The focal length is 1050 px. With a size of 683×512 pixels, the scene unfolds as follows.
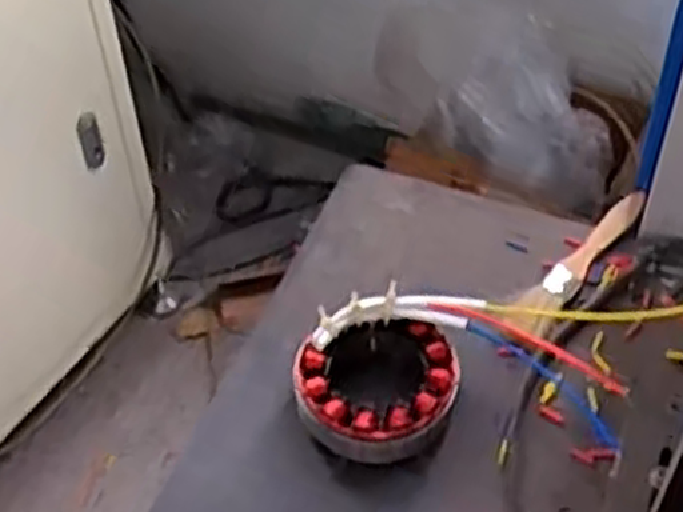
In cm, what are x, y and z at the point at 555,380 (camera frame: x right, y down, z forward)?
(12.2, 7.1, 59.7)

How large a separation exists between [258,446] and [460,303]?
5.38 inches

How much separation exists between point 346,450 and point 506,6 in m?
0.91

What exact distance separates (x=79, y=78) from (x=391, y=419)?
84.4cm

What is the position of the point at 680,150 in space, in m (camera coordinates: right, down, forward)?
(0.201, -0.063, 0.612)

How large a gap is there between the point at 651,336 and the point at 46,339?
0.97m

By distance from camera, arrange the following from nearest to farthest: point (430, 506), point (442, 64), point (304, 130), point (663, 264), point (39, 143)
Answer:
1. point (430, 506)
2. point (663, 264)
3. point (39, 143)
4. point (442, 64)
5. point (304, 130)

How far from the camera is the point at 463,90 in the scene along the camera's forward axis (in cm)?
138.2

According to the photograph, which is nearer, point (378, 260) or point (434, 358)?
point (434, 358)

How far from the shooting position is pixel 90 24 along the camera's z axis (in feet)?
4.05

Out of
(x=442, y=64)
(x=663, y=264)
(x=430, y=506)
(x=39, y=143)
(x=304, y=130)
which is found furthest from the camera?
(x=304, y=130)

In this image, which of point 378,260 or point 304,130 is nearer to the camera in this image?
point 378,260

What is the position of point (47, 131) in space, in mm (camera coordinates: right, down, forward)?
(-346, -148, 1263)

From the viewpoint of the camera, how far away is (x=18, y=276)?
4.333 feet

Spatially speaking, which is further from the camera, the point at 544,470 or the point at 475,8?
the point at 475,8

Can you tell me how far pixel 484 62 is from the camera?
1.37 m

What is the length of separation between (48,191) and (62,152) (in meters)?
0.05

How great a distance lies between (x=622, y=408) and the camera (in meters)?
0.59

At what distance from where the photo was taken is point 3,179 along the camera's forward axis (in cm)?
124.4

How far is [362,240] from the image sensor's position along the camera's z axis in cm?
67.4

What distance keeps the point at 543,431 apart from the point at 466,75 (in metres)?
0.87

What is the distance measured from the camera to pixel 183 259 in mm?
1706

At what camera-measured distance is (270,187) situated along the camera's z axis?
1825 mm
